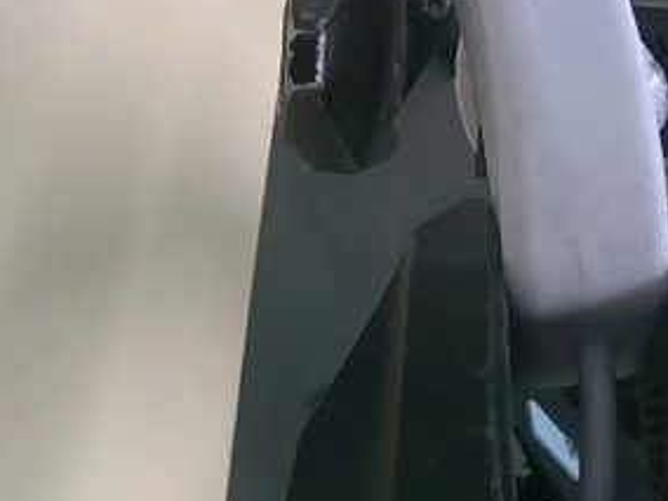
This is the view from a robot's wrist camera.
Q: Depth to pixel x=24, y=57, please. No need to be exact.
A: 34 cm
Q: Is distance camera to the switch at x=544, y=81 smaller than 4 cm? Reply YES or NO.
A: NO
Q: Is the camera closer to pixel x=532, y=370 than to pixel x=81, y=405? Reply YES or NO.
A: YES
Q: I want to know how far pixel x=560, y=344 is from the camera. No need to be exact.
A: 8 cm
